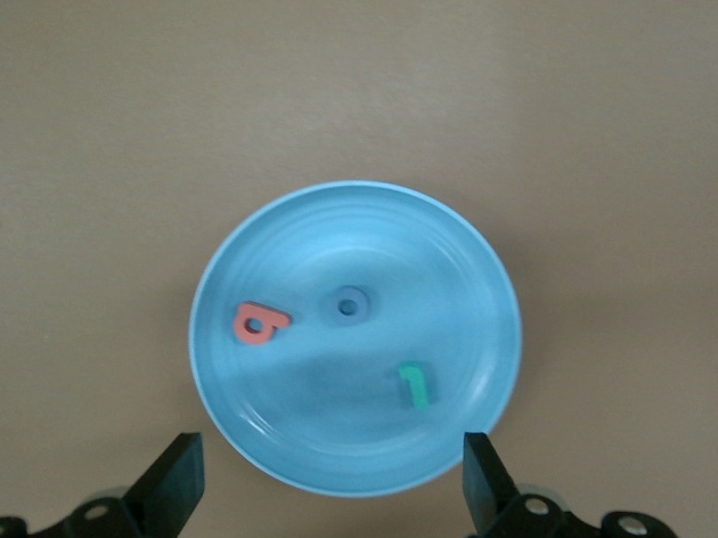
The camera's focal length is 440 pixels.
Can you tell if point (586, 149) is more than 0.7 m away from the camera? No
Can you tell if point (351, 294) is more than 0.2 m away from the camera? Yes
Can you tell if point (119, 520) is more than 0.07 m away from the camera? Yes
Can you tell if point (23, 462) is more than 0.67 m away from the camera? No
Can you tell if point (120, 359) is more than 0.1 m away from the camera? Yes
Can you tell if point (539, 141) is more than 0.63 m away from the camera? No
